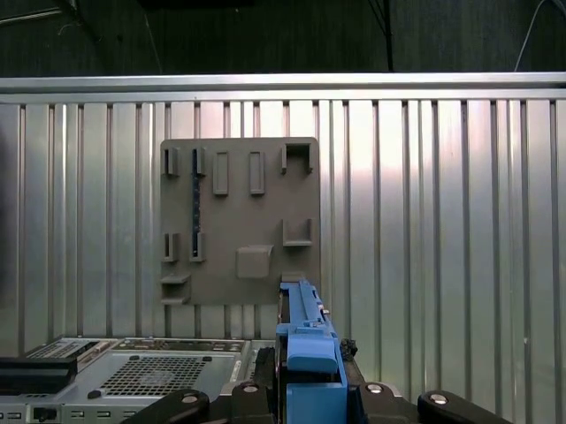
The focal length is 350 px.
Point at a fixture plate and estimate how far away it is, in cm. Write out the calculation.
Pixel: (240, 203)
Edges: (239, 138), (239, 304)
Size in pixels = 304 - 138 = 166 px
Actual size ≈ 21.6 cm
Distance = focal length * actual size / size in pixels = 350 * 21.6 / 166 = 45.5 cm
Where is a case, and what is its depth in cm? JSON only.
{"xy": [116, 372], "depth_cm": 35.2}
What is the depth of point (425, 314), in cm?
45.8
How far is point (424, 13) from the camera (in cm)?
128.8
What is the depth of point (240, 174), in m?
0.451
